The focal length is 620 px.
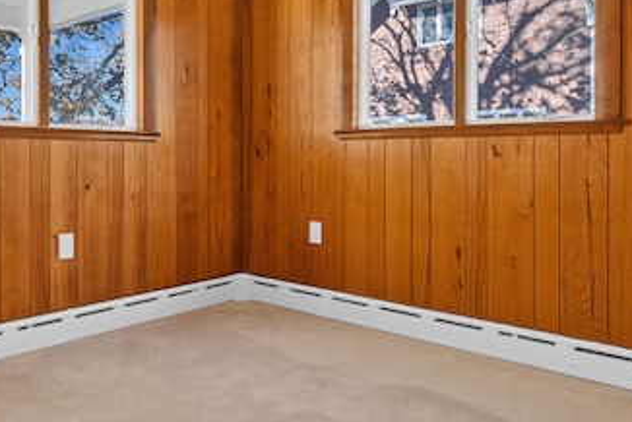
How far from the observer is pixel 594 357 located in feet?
8.77

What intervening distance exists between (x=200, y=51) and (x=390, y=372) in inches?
80.3

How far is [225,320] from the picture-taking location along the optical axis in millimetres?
3332

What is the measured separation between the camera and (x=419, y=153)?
10.2 ft

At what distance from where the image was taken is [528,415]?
2.28m

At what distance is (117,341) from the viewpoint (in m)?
2.87

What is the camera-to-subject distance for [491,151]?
291 centimetres

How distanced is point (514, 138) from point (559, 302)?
0.71m

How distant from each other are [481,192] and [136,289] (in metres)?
1.78

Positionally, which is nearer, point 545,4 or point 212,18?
point 545,4

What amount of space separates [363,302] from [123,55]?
71.7 inches

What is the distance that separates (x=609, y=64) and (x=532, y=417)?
1.35m

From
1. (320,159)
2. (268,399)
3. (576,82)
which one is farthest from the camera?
(320,159)

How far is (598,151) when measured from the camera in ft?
8.65

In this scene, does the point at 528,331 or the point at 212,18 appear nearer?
the point at 528,331

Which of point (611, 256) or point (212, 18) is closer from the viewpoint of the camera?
point (611, 256)

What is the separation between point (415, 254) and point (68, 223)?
1.69m

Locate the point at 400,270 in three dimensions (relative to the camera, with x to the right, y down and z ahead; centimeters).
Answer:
(40, 28, 322)

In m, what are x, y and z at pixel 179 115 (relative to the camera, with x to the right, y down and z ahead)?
(-0.78, -0.55, 3.41)

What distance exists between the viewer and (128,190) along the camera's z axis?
316 centimetres

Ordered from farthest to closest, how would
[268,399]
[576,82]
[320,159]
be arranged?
[320,159], [576,82], [268,399]

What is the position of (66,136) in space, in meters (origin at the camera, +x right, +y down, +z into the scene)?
(-1.19, -0.35, 2.79)

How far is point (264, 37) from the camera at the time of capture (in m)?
3.67
